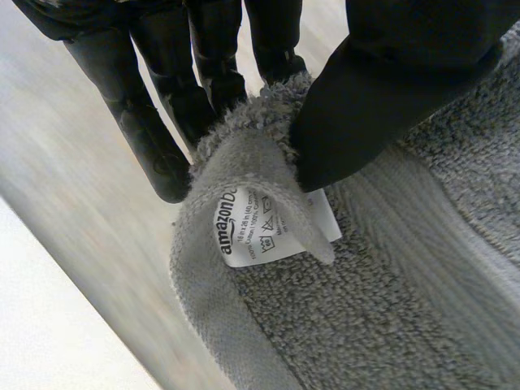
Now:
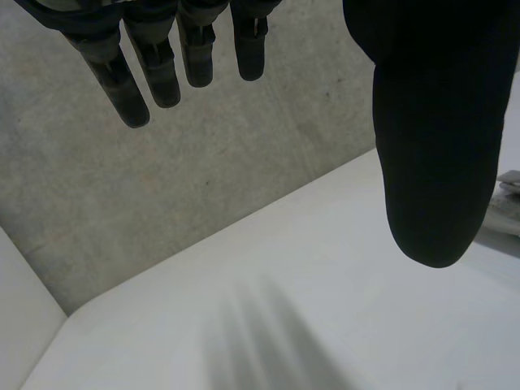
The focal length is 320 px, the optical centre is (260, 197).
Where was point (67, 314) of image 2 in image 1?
out of view
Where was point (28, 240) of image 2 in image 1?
out of view
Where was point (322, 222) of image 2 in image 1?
out of view
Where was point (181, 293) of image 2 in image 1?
out of view
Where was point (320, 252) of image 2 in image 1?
out of view
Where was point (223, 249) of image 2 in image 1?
out of view
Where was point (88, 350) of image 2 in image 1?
out of view
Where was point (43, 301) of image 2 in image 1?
out of view
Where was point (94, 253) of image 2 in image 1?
out of view
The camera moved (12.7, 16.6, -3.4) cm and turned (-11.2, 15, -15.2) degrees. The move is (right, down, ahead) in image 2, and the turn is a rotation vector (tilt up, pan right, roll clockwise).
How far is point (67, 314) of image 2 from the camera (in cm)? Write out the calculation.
In image 1: out of view, so can't triangulate
Depth by eye ~ 61.4 cm
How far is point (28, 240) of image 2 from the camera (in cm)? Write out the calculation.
In image 1: out of view, so can't triangulate
Depth by eye ~ 58.2 cm
